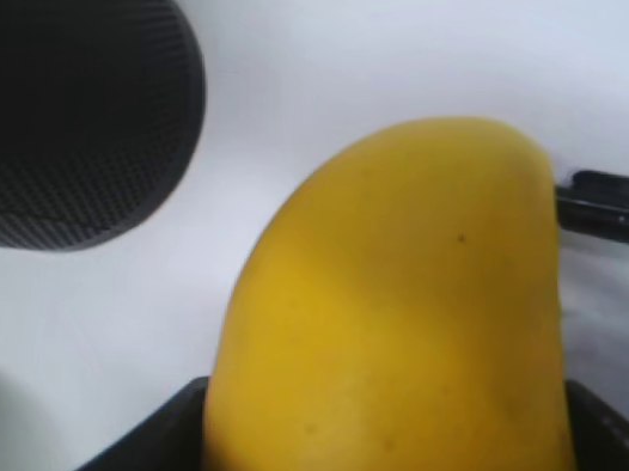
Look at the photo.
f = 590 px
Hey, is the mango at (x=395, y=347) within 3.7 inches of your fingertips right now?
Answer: yes
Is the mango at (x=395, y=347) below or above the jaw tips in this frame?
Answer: above
